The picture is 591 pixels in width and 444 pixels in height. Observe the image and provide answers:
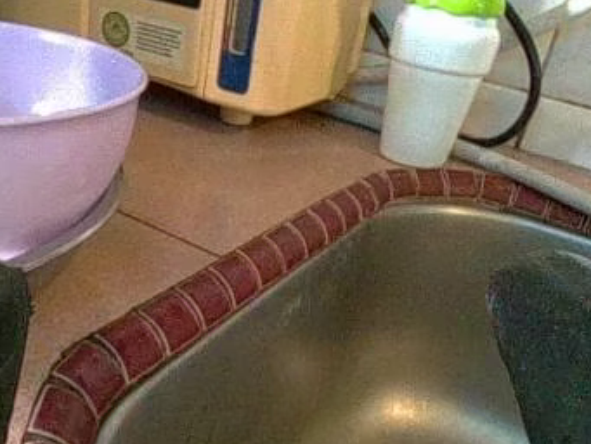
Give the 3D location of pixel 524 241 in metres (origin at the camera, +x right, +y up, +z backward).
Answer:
(0.121, -0.011, -0.391)

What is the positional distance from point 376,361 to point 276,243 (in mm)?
141

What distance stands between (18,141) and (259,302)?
13.0cm

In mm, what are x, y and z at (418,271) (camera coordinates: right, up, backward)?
(65, -27, -389)

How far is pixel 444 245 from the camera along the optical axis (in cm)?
38.9

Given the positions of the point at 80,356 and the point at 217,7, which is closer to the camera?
the point at 80,356

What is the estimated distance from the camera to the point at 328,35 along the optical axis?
0.384 m

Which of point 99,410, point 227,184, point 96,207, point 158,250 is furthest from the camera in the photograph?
point 227,184

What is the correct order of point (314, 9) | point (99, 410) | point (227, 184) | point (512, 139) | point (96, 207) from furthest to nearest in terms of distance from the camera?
1. point (512, 139)
2. point (314, 9)
3. point (227, 184)
4. point (96, 207)
5. point (99, 410)

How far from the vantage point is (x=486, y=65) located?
1.236 ft

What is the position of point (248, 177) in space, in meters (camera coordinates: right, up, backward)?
(-0.023, 0.021, -0.339)

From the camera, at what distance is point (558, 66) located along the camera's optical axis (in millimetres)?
451

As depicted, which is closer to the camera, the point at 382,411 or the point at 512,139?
the point at 382,411

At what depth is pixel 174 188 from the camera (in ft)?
1.022

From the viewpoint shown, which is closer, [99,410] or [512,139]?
[99,410]

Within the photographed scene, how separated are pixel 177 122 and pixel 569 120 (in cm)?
24.4

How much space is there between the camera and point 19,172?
163 mm

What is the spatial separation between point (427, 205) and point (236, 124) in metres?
0.114

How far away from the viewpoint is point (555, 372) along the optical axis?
0.087 metres

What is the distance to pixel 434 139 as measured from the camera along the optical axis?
39.2cm

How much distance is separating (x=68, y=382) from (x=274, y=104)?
0.218m

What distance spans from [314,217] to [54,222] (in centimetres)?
15.0

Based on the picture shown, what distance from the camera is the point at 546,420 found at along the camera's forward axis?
0.292 ft
